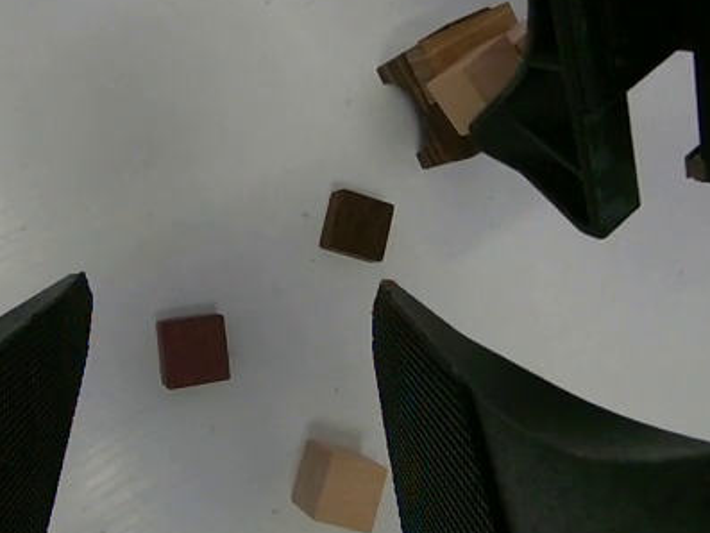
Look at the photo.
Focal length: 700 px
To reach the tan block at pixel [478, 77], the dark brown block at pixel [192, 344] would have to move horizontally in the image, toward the right.
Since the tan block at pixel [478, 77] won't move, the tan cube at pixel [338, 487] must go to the right in the image to meet it.
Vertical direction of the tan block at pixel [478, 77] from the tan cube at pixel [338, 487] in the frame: up
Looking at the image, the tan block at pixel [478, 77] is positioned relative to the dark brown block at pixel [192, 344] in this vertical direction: up.
